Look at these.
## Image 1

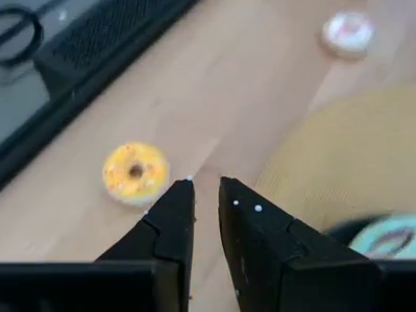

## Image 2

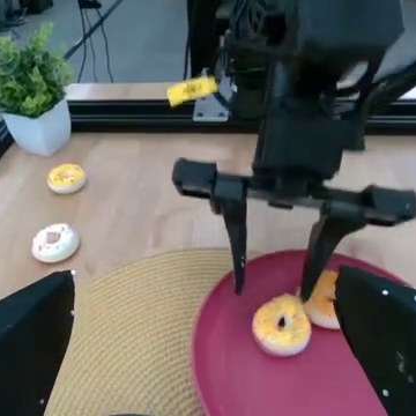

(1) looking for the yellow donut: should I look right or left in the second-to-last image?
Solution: left
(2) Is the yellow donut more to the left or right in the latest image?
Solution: right
